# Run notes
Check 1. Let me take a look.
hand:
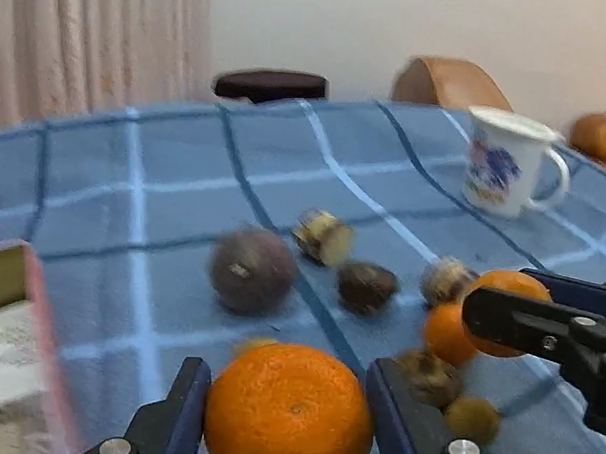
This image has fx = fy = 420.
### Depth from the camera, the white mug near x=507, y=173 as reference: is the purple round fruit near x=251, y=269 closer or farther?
closer

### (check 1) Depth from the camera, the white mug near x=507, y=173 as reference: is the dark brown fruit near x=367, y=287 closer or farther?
closer

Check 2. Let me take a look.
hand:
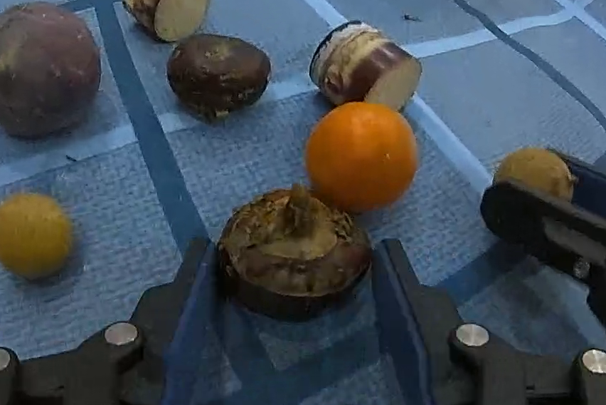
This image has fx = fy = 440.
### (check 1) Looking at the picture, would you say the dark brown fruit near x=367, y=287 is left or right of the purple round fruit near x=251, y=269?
right

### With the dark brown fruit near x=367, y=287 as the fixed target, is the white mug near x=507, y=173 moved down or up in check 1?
down

